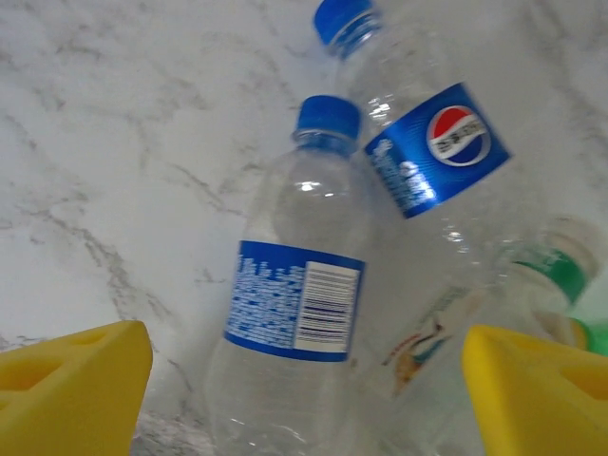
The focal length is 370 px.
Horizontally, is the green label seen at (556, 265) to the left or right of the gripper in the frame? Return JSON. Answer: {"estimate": "right"}
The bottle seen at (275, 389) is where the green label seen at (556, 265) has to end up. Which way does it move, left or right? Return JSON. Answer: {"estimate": "left"}
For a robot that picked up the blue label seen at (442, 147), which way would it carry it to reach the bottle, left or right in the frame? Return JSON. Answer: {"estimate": "left"}
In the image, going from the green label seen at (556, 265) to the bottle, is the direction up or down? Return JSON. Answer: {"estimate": "down"}
